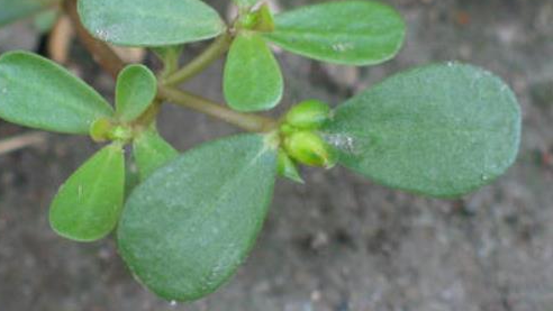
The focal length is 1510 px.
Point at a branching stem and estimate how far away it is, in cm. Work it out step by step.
Position in the image: (216, 110)
Opposite edges: (157, 90), (272, 128)
Apparent span = sqrt((272 - 157)^2 + (128 - 90)^2) = 121 px
True span: about 1.4 cm
Distance from the camera = focal length * true span / apparent span = 1510 * 1.4 / 121 = 17.5 cm
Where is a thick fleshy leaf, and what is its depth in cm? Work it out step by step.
Position in the image: (429, 130)
Opposite edges: (326, 137), (519, 124)
Apparent span = sqrt((519 - 326)^2 + (137 - 124)^2) = 193 px
True span: about 2.2 cm
Distance from the camera = focal length * true span / apparent span = 1510 * 2.2 / 193 = 17.2 cm
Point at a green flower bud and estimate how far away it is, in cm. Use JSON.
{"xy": [309, 149], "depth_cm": 16.9}
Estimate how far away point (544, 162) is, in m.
0.218
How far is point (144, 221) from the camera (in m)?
0.168
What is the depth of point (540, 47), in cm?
22.9
